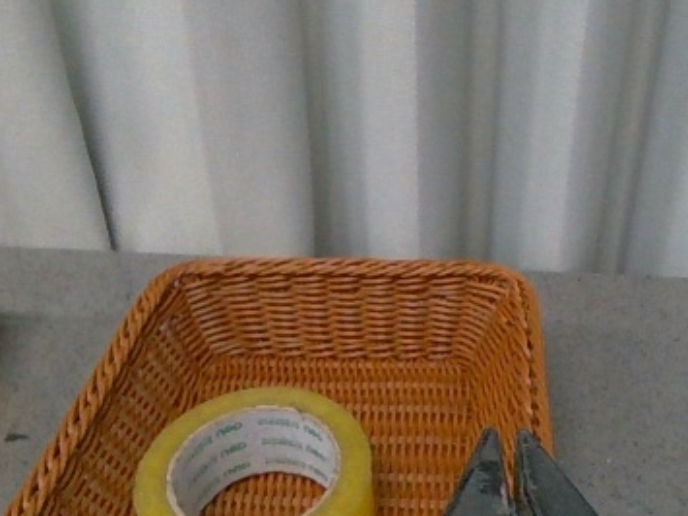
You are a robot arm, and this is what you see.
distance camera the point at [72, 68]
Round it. Maybe 62 centimeters.
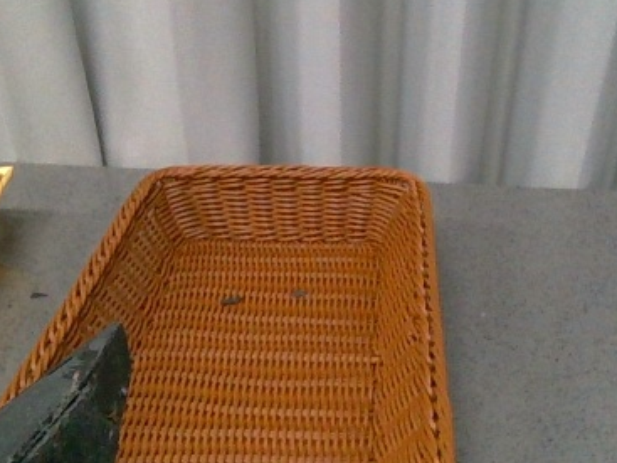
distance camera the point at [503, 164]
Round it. Maybe 72 centimeters.
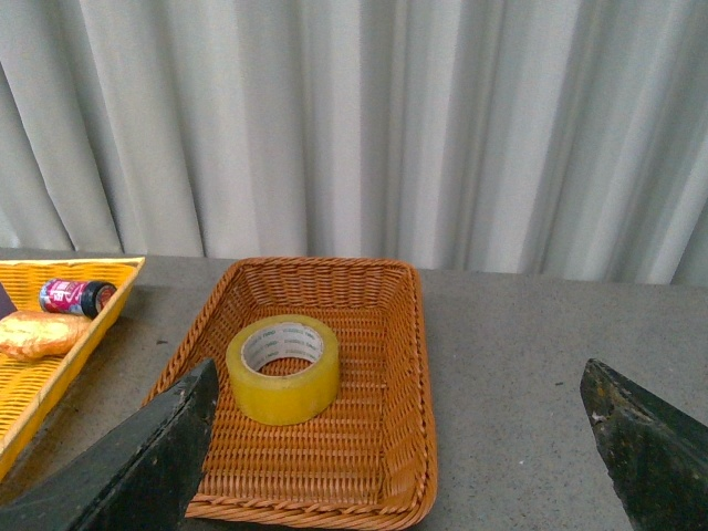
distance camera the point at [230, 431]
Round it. Maybe 42 centimeters.
